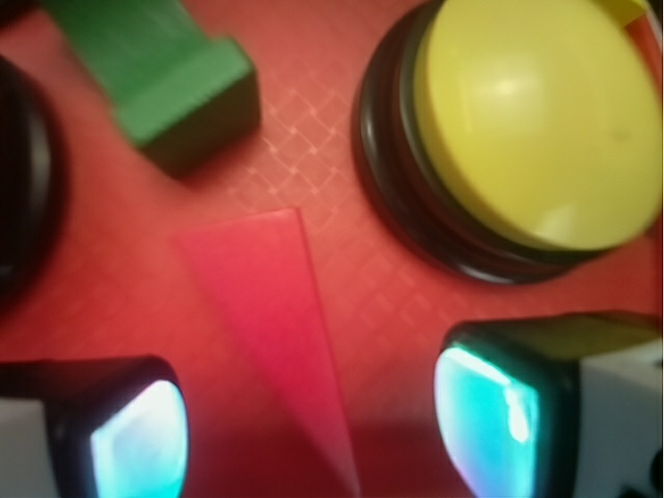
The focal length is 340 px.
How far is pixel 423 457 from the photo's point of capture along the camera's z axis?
0.097m

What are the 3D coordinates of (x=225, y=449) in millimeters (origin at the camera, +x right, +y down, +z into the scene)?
(-25, 54, 92)

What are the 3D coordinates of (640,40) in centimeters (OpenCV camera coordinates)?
(12.4, -8.2, 11.0)

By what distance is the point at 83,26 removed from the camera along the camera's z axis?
0.078 meters

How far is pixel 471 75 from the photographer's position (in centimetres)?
7.0

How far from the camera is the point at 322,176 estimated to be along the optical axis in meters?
0.100

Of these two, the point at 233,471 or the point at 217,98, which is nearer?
the point at 217,98

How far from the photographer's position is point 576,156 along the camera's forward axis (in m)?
0.069

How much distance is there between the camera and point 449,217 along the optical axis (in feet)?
0.273

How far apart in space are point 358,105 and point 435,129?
0.031 meters

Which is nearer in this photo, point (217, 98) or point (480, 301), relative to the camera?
point (217, 98)

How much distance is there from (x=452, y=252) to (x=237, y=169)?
0.064 meters

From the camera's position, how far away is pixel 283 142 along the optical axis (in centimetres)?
10.0

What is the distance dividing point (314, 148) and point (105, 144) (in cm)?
6.0

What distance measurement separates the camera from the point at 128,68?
79 mm

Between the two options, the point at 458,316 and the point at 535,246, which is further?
the point at 458,316

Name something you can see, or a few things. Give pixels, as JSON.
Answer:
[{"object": "red wedge", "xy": [276, 323]}]

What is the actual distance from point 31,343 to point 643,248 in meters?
0.198
